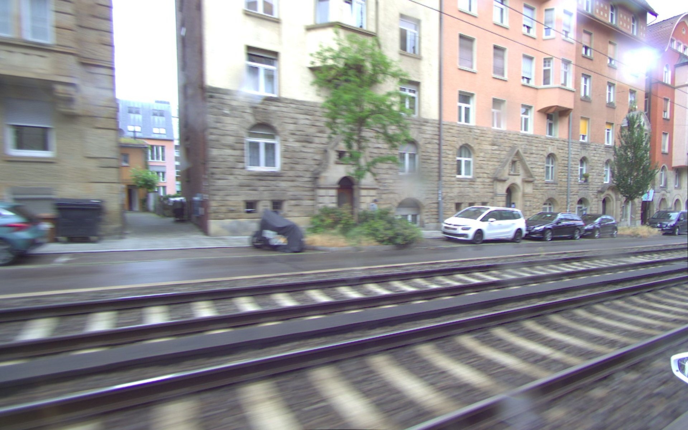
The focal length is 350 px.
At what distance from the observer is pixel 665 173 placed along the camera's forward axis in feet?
124

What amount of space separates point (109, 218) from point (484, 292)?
42.2 feet

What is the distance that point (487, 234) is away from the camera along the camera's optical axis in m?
16.3

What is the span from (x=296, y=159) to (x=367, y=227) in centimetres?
500

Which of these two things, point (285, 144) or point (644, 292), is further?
point (285, 144)

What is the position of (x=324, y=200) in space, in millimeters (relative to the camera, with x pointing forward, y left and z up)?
(17094, 1081, 813)

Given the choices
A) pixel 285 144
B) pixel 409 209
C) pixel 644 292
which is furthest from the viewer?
pixel 409 209

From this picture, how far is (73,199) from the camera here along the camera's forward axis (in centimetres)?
1228

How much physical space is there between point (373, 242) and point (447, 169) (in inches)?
409

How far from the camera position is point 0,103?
1134 cm

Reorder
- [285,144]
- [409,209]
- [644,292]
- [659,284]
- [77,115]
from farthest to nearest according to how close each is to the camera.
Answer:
[409,209] → [285,144] → [77,115] → [659,284] → [644,292]

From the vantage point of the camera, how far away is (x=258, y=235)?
1207 centimetres

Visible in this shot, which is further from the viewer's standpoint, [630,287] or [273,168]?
[273,168]

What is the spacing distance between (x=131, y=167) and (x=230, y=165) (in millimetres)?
23420

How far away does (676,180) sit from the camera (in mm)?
39485

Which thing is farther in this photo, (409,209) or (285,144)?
(409,209)

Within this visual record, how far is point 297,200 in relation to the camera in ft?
54.4

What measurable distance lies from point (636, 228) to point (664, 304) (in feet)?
74.5

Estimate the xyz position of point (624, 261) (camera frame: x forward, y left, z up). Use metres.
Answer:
(10.28, -8.10, -1.22)

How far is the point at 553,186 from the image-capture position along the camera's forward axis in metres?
27.3

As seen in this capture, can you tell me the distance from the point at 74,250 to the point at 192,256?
373 centimetres

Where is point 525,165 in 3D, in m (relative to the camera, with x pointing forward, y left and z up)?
(24.87, -12.63, 3.57)

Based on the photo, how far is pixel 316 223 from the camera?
13.8 meters
